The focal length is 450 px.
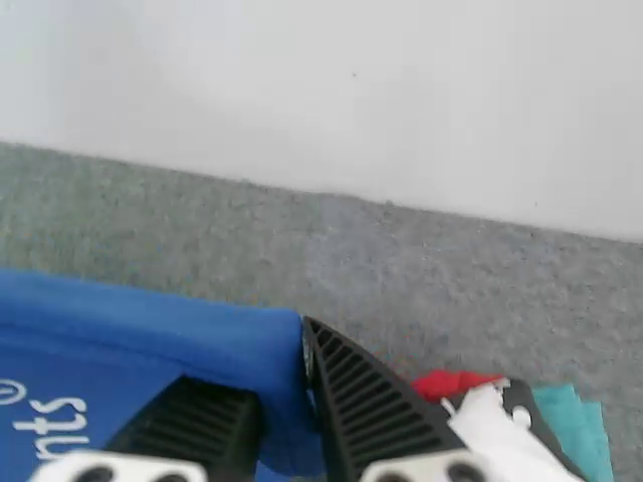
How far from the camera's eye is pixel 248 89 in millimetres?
398

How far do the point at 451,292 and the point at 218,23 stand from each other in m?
0.302

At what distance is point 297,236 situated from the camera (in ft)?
1.400

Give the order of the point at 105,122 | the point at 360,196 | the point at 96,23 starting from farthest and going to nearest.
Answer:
1. the point at 360,196
2. the point at 105,122
3. the point at 96,23

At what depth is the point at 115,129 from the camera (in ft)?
1.395

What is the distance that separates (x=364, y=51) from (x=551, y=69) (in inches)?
6.40

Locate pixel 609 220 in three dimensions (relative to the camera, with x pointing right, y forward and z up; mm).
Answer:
(323, 528, 24)

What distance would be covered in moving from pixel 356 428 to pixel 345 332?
0.946ft

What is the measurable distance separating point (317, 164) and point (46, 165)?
0.253 meters

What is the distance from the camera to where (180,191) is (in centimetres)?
43.4

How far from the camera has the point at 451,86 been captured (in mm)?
401

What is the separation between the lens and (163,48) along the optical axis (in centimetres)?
36.9

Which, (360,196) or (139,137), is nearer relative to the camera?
(139,137)

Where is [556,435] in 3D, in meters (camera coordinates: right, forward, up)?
(0.144, 0.292, -0.125)

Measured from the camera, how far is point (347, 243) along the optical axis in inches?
17.05

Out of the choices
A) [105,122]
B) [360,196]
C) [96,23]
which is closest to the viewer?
[96,23]

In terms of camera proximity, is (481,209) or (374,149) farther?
(481,209)

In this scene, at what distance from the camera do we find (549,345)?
16.00 inches

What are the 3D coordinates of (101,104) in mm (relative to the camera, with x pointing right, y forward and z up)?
(-205, 407, 122)

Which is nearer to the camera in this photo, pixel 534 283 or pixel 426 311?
pixel 426 311

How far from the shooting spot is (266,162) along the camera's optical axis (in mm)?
457

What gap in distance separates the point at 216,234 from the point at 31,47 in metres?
0.209

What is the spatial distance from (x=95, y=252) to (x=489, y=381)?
0.324 meters
